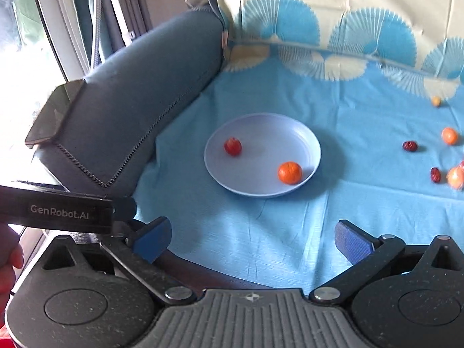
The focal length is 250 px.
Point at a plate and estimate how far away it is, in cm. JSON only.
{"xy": [273, 140], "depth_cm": 46.7}
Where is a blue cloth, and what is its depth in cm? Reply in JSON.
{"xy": [279, 241], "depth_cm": 33.3}
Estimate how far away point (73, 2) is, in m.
0.64
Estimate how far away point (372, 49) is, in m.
0.62
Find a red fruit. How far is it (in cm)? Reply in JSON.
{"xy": [232, 146], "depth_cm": 43.9}
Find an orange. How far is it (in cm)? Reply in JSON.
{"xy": [290, 171], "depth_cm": 38.6}
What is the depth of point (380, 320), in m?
0.04
